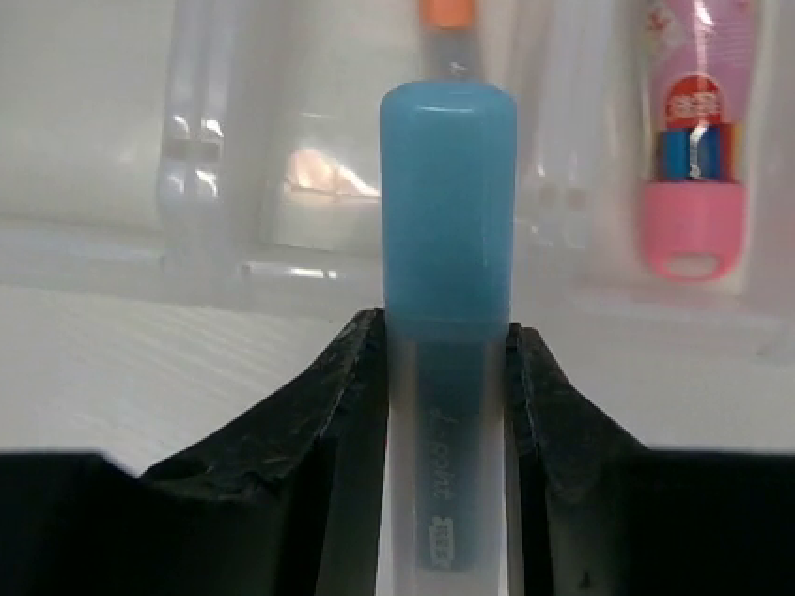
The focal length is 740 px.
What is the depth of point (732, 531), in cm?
3.2
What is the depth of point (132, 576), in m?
0.04
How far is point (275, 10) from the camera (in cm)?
27.6
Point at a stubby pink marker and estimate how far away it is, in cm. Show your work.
Position in the image: (701, 8)
Edges: (648, 113), (744, 116)
Apparent size = √((744 - 648)² + (116 - 113)²) = 96 px
True size ≈ 3.8 cm
Depth = focal length · true size / apparent size = 740 · 3.8 / 96 = 29.3 cm
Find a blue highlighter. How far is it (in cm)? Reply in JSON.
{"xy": [448, 134], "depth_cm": 12.6}
